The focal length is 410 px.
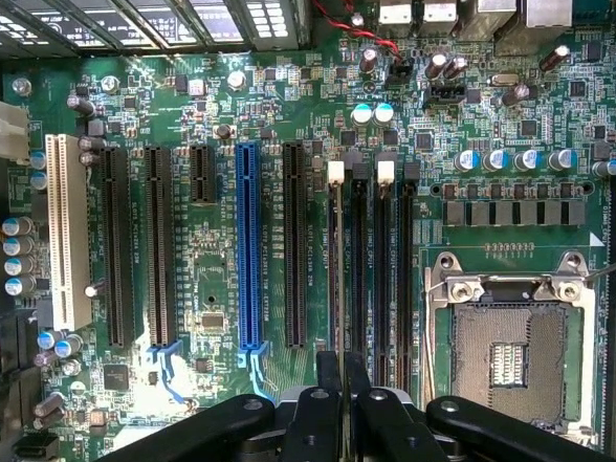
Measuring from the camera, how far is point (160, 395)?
194 millimetres

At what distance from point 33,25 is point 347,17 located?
0.125 metres

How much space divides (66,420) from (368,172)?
7.31 inches

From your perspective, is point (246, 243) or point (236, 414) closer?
point (236, 414)

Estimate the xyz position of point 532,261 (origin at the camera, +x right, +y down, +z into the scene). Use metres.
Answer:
(0.100, 0.014, 0.183)

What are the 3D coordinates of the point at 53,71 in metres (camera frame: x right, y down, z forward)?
(-0.117, -0.073, 0.190)

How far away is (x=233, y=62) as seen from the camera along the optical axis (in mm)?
186

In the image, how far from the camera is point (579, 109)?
18.0 cm

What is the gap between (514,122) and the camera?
181mm

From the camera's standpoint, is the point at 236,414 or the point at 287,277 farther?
the point at 287,277

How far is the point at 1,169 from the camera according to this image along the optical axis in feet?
0.626

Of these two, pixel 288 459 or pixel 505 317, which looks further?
pixel 505 317

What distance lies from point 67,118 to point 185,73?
5.9 cm

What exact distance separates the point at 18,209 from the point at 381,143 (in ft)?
0.564

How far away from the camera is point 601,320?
0.183 m

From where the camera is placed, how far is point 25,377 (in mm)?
184

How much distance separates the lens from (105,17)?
18.8 cm

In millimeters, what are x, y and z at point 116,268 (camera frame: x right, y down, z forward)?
(-86, 17, 184)

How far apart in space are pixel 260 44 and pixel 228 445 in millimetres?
156

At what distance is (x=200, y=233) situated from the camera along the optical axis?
0.190 m

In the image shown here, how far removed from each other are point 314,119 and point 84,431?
18.4cm
